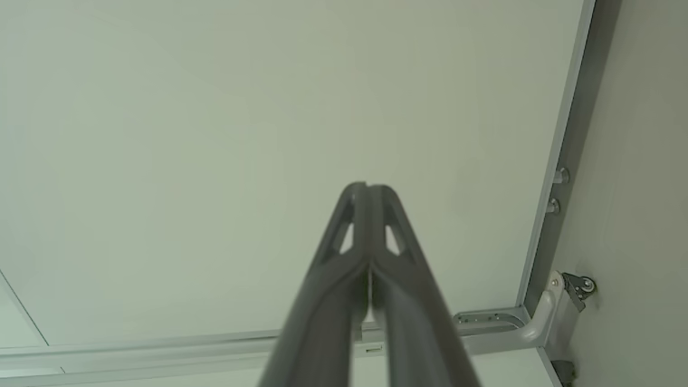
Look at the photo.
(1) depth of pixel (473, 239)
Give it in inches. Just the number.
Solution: 39.3
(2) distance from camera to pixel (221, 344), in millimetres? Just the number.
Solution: 1071
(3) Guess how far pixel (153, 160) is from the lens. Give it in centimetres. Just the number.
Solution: 84.2
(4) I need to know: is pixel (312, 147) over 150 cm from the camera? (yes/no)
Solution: No
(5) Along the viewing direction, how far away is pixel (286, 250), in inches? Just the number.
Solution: 39.0
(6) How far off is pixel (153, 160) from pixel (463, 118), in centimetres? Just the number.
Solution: 59.1
